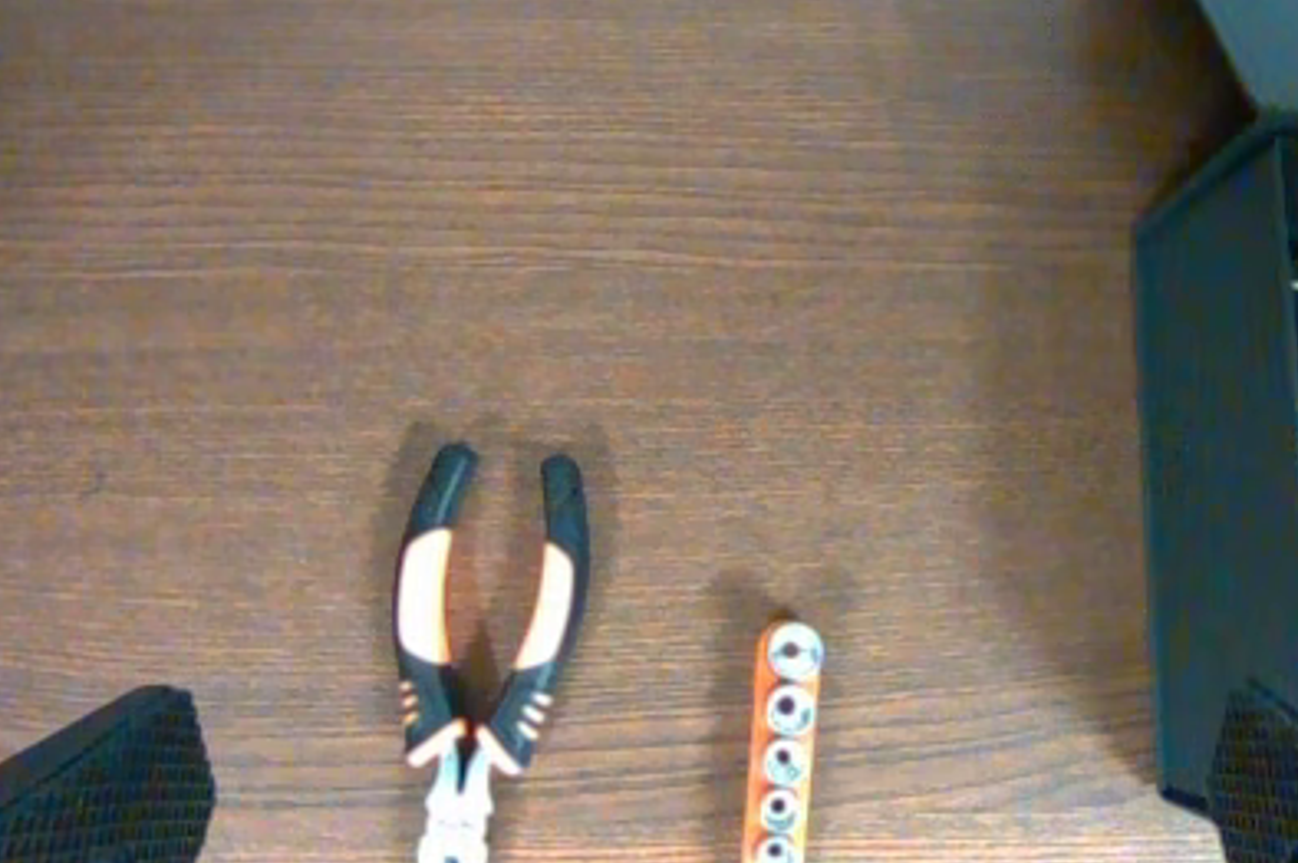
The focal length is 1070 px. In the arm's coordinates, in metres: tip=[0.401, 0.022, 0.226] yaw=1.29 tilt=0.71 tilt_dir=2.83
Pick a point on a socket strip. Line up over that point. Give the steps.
Socket strip: pixel (785, 699)
Going straight down, the gripper lands at: (691, 664)
Error right in the image ~ 0.027 m
Error up in the image ~ -0.009 m
Image right, in the arm's axes = (cos(yaw), sin(yaw)) = (cos(1.29), sin(1.29)) = (0.277, 0.961)
Image up, in the arm's axes = (-sin(yaw), cos(yaw)) = (-0.961, 0.277)
Move = error right * image right + error up * image up = 0.027 * (0.277, 0.961) + (-0.009) * (-0.961, 0.277) = (0.016, 0.023) m
Target = tip + move = (0.401, 0.022) + (0.016, 0.023) = (0.417, 0.045) m
Length of the move = sqrt(0.016**2 + 0.023**2) = 0.028 m
Lined up already (within 0.02 m)? 0.028 >= 0.02, so no
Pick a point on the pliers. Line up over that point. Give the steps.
Pliers: pixel (476, 749)
Going straight down, the gripper lands at: (691, 664)
Error right in the image ~ -0.061 m
Error up in the image ~ -0.024 m
Image right, in the arm's axes = (cos(yaw), sin(yaw)) = (cos(1.29), sin(1.29)) = (0.277, 0.961)
Image up, in the arm's axes = (-sin(yaw), cos(yaw)) = (-0.961, 0.277)
Move = error right * image right + error up * image up = -0.061 * (0.277, 0.961) + (-0.024) * (-0.961, 0.277) = (0.006, -0.065) m
Target = tip + move = (0.401, 0.022) + (0.006, -0.065) = (0.407, -0.043) m
Length of the move = sqrt(0.006**2 + (-0.065)**2) = 0.065 m
Lined up already (within 0.02 m)? 0.065 >= 0.02, so no
